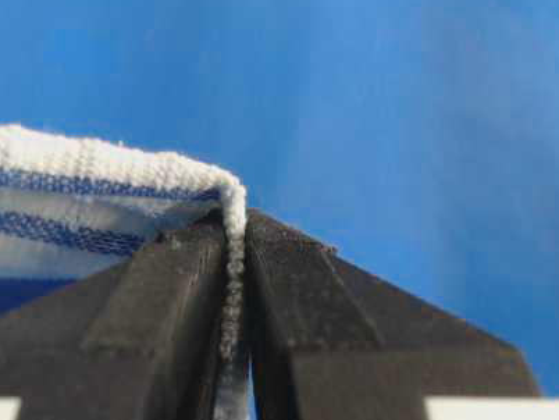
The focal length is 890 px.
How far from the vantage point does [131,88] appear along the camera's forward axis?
0.916ft

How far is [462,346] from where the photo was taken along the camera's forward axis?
0.091 metres

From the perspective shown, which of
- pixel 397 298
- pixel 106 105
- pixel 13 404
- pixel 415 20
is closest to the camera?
pixel 13 404

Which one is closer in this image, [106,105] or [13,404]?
[13,404]

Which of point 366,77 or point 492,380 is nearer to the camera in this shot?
point 492,380

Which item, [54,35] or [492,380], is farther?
[54,35]

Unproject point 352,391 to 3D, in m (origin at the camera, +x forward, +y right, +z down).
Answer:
(0.088, 0.007, 0.018)

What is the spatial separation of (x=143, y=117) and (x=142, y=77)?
0.62 inches

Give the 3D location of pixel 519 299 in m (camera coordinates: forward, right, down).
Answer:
(0.322, 0.086, 0.032)

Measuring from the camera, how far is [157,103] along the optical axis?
11.10 inches

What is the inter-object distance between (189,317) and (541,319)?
0.241 meters

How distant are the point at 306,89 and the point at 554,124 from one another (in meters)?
0.123

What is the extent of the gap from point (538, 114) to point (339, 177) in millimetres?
116

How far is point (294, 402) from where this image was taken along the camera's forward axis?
0.293ft

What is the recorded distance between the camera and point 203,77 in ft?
0.972

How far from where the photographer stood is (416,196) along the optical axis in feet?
1.053

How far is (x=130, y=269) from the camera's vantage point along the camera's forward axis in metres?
0.122

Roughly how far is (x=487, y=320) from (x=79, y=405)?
0.810ft

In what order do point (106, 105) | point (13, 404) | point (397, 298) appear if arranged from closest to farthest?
point (13, 404) < point (397, 298) < point (106, 105)

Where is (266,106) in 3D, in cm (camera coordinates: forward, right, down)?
(30.5, -0.5, -3.6)

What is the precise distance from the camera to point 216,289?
0.132 meters

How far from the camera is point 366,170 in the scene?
0.315 meters

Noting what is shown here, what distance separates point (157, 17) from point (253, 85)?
1.59 inches
